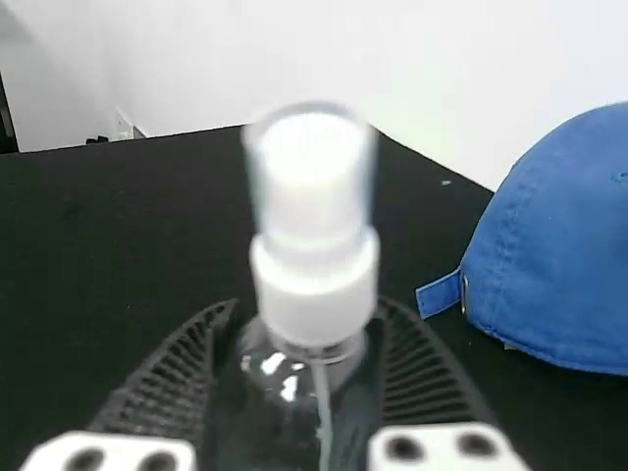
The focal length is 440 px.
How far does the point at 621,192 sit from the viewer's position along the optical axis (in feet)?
0.660

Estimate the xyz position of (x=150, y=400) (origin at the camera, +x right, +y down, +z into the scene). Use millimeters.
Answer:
(-31, 34, 89)

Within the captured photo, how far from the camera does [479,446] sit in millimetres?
76

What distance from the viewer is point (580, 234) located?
0.686ft

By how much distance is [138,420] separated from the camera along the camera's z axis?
0.086 metres

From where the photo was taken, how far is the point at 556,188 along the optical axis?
216 mm

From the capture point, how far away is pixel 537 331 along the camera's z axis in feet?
0.726

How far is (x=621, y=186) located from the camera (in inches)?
7.95

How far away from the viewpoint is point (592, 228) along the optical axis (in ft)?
0.678

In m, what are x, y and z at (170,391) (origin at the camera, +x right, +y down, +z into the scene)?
(-0.028, 0.033, 0.092)

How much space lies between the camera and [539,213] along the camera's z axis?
21.9 centimetres
